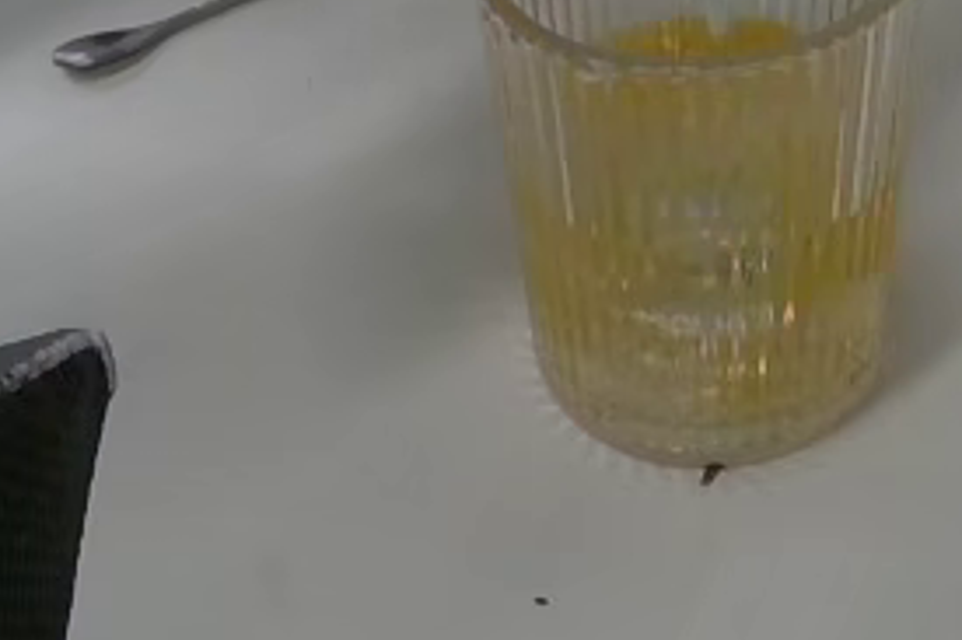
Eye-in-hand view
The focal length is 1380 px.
How wide should I open the fingers to get around the yellow liquid located at column 662, row 183?

0.062 metres

